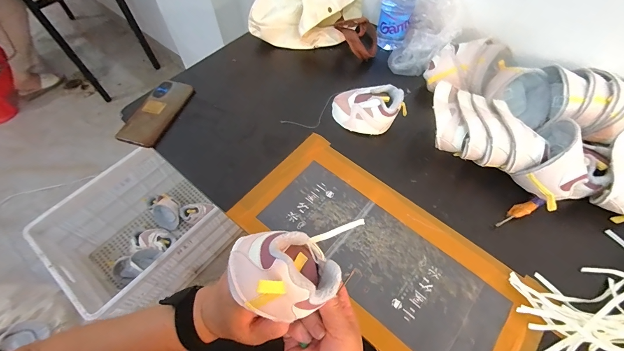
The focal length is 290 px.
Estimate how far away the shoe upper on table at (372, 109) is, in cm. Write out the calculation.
Edge pixels: (331, 113), (404, 104)
Actual span parallel to the image plane: about 13.9 cm
Span in pixels = sqrt((404 - 331)^2 + (113 - 104)^2) = 74 px
Distance from the camera = focal length * actual span / span in pixels = 290 * 13.9 / 74 = 54.5 cm
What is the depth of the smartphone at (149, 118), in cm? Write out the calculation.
Edge pixels: (181, 82), (130, 143)
Actual span parallel to the image plane: about 15.6 cm
Span in pixels = sqrt((181 - 130)^2 + (143 - 82)^2) = 80 px
Distance from the camera = focal length * actual span / span in pixels = 290 * 15.6 / 80 = 56.5 cm
